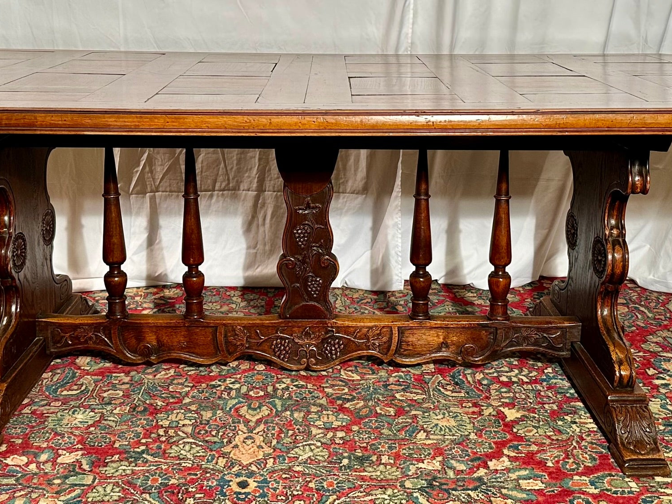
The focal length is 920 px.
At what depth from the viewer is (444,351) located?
244 centimetres

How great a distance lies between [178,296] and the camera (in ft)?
10.1

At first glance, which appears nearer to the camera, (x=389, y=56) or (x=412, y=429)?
(x=412, y=429)

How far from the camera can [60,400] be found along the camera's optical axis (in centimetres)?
230

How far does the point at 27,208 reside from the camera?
7.41 ft

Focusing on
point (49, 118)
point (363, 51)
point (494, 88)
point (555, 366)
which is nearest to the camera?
point (49, 118)

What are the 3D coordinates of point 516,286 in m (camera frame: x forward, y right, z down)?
(3.23, 0.63, 0.12)

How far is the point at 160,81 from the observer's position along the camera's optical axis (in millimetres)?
2036

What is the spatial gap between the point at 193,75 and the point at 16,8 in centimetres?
104

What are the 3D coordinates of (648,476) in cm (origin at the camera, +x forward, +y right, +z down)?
(200, 67, 48)

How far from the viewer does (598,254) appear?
2.23 metres

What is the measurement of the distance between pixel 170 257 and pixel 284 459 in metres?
1.32

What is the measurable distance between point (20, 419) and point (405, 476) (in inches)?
36.8

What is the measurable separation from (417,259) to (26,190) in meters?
1.02

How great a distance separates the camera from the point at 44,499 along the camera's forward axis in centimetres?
185

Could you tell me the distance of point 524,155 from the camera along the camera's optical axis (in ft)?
10.4

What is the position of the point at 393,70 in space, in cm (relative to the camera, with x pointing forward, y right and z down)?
(231, 14, -45)

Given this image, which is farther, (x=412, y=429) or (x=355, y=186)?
(x=355, y=186)

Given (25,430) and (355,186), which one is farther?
(355,186)

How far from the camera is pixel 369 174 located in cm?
310

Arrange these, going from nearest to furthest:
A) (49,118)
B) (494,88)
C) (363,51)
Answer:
1. (49,118)
2. (494,88)
3. (363,51)

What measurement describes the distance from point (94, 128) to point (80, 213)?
1539 millimetres

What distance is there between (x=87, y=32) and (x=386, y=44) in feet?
3.15
